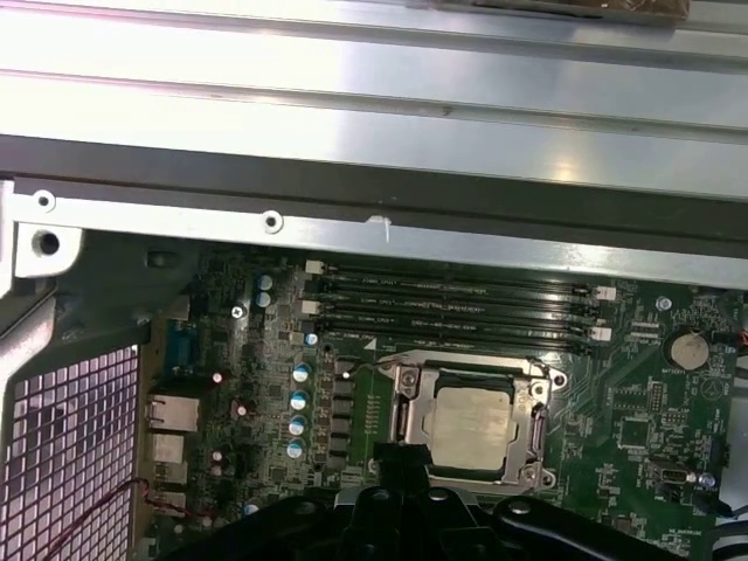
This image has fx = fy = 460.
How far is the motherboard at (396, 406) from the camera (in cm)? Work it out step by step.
True span ≈ 30.8 cm
Edge pixels: (150, 401), (727, 415)
Span in the image = √((727 − 150)² + (415 − 401)²) = 577 px
Distance from the camera = focal length × true span / span in the image = 460 × 30.8 / 577 = 24.6 cm
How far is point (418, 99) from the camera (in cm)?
26.9
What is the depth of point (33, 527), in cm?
15.5
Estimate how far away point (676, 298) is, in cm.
25.1
